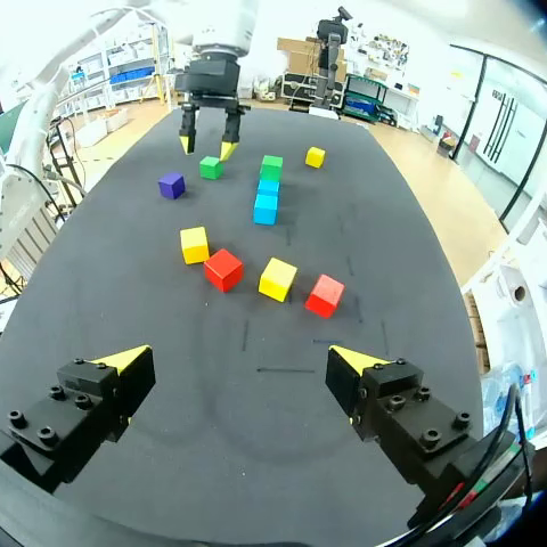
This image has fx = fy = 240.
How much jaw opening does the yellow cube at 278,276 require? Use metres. 0.030 metres
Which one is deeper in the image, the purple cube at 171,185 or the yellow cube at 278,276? the purple cube
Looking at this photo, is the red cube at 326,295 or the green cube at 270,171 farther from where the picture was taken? the green cube
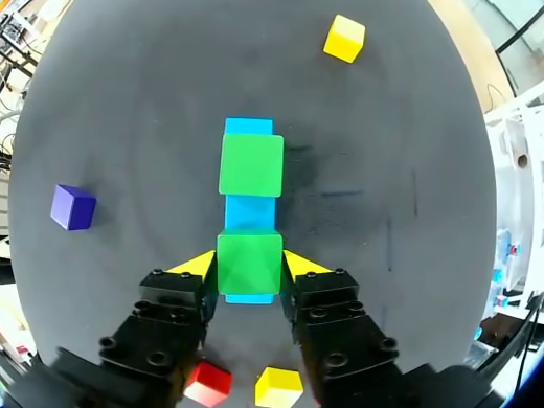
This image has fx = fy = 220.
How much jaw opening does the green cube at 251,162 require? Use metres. 0.028 metres
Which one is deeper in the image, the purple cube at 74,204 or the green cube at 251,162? the purple cube
